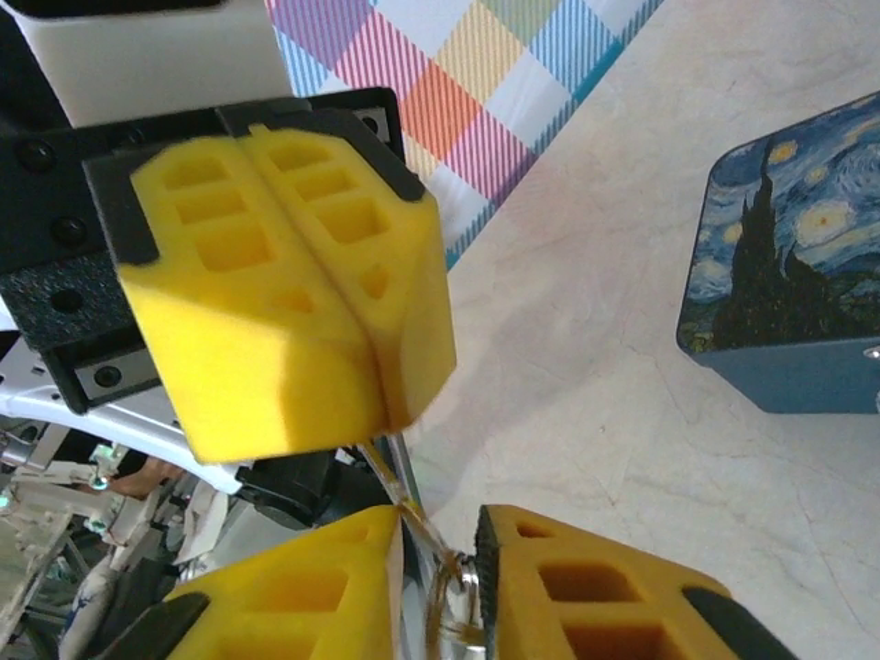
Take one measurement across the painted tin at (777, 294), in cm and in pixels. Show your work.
Real size ≈ 14.4 cm
Endpoints: (777, 131), (777, 413)
Size in pixels = 413 - 131 = 282 px
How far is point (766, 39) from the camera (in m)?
0.44
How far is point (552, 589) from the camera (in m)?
0.07
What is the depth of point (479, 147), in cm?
72.6
